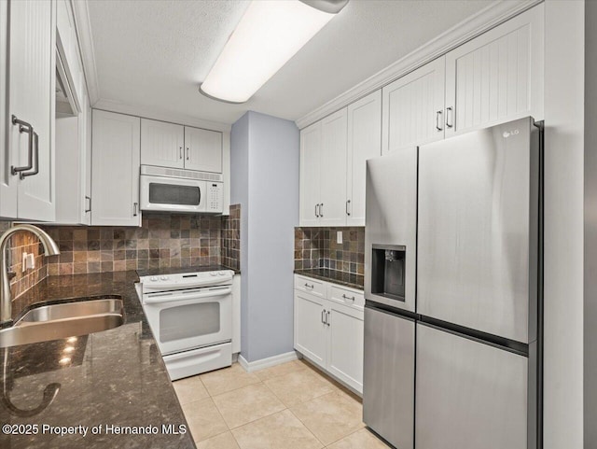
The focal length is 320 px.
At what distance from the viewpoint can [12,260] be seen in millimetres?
1760

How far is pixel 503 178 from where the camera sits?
136cm

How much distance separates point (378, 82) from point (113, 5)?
1.62m

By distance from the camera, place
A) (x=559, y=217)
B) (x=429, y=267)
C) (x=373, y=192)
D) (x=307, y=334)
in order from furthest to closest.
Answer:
(x=307, y=334), (x=373, y=192), (x=429, y=267), (x=559, y=217)

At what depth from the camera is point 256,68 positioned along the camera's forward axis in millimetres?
2029

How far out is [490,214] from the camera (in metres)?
1.40

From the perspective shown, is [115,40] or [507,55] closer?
[507,55]

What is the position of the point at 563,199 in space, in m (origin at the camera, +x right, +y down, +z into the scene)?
(1.09, -0.10, 1.31)

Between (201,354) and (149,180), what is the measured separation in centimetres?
162

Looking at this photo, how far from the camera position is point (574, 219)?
129 centimetres

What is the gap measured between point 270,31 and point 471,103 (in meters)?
1.12

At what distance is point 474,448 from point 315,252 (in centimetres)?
213

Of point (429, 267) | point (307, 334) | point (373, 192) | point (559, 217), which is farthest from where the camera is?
point (307, 334)

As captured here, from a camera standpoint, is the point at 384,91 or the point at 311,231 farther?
the point at 311,231

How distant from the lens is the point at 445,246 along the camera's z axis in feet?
5.14

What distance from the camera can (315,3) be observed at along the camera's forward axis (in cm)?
143

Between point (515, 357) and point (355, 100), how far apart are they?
197cm

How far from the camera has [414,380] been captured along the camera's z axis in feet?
5.58

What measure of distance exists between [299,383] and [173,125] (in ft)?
8.58

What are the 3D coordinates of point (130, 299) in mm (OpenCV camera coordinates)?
(-964, 427, 1827)

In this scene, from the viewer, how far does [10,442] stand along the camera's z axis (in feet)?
1.96

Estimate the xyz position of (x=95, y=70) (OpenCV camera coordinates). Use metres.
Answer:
(-1.38, -1.05, 2.17)

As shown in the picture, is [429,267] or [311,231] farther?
[311,231]
